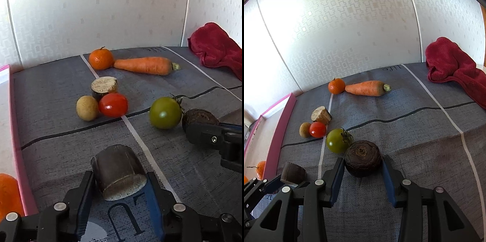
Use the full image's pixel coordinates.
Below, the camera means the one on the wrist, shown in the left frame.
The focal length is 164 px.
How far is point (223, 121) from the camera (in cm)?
17.1
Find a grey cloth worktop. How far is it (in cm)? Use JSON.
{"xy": [56, 112], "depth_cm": 18.2}
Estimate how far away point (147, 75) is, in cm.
24.3
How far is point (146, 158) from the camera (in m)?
0.143
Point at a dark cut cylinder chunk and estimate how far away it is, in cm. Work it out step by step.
Pixel: (118, 173)
Edge pixels: (96, 181), (139, 162)
Size in pixels = sqrt((139 - 96)**2 + (181 - 162)**2) = 47 px
Physical size ~ 3.1 cm
Depth = focal length * physical size / size in pixels = 164 * 3.1 / 47 = 10.8 cm
